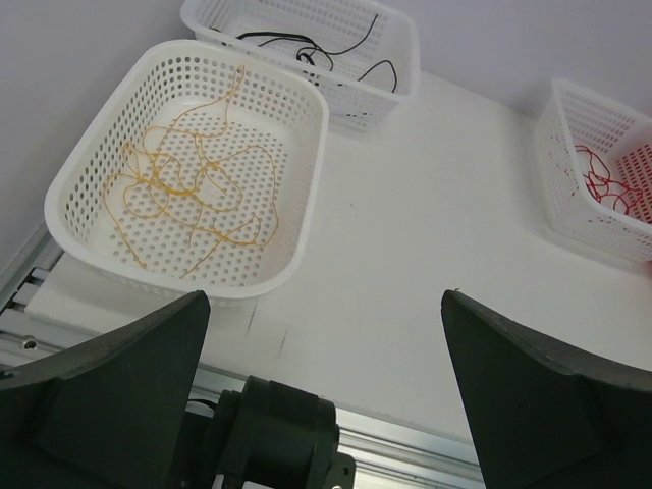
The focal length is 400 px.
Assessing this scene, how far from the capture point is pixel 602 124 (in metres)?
0.820

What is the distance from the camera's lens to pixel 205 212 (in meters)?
0.491

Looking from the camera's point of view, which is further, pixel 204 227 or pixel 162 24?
pixel 162 24

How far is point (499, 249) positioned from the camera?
0.621 m

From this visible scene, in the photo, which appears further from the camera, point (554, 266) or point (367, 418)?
point (554, 266)

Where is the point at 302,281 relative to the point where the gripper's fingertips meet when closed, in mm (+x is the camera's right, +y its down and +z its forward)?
(-30, 20, 339)

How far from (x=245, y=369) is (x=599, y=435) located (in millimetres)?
387

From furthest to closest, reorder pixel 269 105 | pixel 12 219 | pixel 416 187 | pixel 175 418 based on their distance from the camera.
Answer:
pixel 416 187 → pixel 269 105 → pixel 12 219 → pixel 175 418

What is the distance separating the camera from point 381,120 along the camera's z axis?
632 millimetres

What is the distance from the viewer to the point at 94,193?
1.383 ft

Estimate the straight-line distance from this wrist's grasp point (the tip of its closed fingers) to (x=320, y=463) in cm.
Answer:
16.1

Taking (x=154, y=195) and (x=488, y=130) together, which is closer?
(x=154, y=195)

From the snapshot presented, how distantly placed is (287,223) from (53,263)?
10.21 inches

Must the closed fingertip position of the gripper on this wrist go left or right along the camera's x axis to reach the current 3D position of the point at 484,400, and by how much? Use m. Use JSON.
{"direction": "right", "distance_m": 0.044}

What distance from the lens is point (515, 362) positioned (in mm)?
90

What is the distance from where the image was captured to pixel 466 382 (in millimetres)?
124

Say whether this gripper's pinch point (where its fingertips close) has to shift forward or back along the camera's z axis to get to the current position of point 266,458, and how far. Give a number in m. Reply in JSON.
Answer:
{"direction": "forward", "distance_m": 0.101}

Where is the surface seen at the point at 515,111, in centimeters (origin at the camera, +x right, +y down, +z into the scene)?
(40.6, -30.1, 85.7)

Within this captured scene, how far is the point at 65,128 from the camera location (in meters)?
0.459

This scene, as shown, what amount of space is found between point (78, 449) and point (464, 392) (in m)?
0.103

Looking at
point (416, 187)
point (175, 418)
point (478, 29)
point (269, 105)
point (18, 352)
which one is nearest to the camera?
point (175, 418)

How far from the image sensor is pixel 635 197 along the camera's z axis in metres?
0.777

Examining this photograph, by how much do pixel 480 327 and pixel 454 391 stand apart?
404mm

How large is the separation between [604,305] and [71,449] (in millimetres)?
741

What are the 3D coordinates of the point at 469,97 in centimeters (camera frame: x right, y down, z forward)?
(29.4, -32.1, 83.0)

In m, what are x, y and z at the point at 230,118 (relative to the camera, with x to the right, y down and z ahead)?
(-0.143, -0.194, 0.585)

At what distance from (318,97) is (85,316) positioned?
0.385 meters
